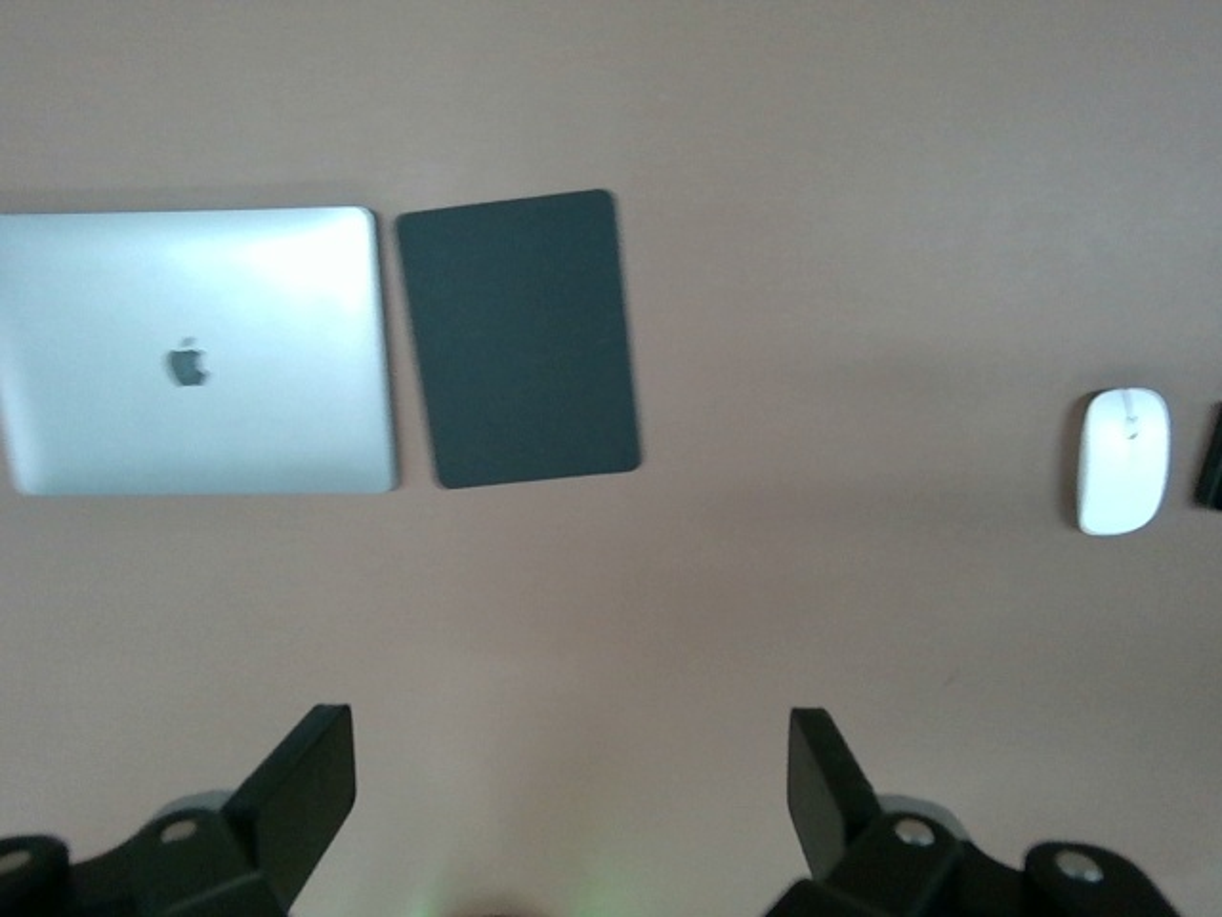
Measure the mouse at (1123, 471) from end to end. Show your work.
Real size ≈ 11.1 cm
Edges: (1120, 533), (1128, 388)
Size in the image = √((1128 − 1120)² + (533 − 388)²) = 145 px
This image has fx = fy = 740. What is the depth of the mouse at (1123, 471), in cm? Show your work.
Distance from the camera = focal length × real size ÷ size in the image = 740 × 11.1 ÷ 145 = 56.6 cm
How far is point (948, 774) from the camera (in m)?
0.63
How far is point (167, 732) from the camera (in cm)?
63.6
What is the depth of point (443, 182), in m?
0.53
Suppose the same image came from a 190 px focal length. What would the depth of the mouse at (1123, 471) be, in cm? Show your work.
Distance from the camera = focal length × real size ÷ size in the image = 190 × 11.1 ÷ 145 = 14.5 cm
